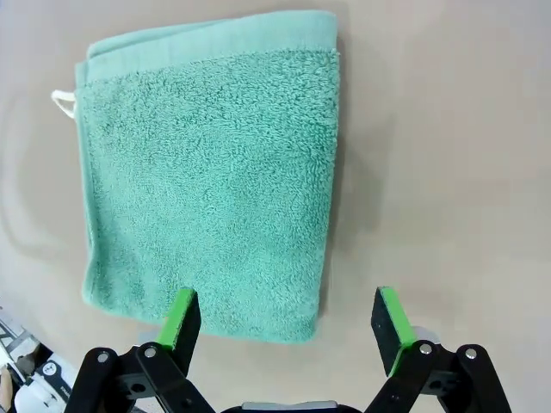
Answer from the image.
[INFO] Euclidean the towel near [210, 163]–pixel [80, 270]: 20.9 centimetres
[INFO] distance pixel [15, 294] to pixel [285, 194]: 52.1 centimetres
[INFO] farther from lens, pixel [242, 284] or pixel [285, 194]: pixel [242, 284]
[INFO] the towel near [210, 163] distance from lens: 17.0 centimetres
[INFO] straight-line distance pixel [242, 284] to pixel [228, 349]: 8.9 centimetres
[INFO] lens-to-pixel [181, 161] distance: 17.5 centimetres
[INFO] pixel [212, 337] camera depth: 24.0 centimetres
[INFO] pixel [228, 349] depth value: 24.0 centimetres
